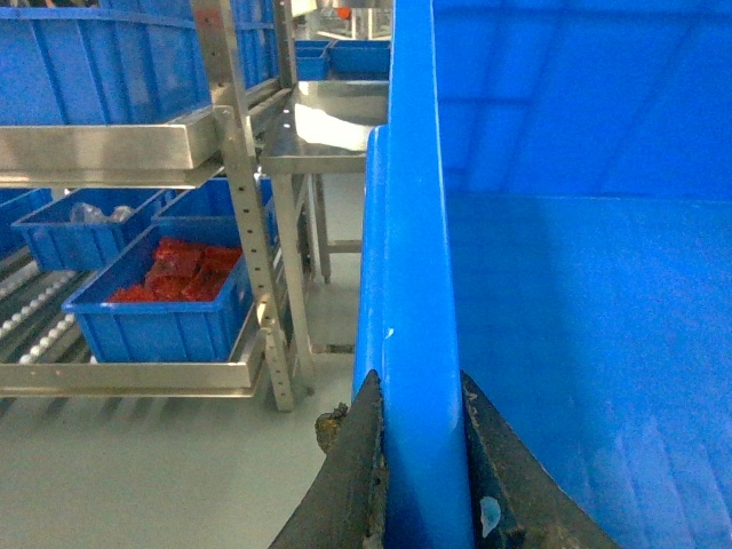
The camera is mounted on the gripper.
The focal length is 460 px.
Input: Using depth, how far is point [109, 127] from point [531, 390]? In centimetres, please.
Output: 72.9 centimetres.
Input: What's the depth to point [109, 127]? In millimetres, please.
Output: 700 millimetres.
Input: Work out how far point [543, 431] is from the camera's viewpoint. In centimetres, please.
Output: 23.8 centimetres.
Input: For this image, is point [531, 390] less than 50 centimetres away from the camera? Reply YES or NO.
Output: YES.
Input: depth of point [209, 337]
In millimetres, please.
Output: 1011 millimetres.
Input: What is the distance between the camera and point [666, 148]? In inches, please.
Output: 11.2 inches.
